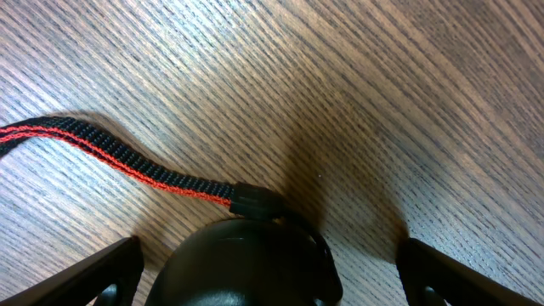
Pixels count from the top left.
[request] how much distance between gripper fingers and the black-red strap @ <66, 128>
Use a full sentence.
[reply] The black-red strap @ <66, 128> sits 7.4cm from the gripper's fingertips.
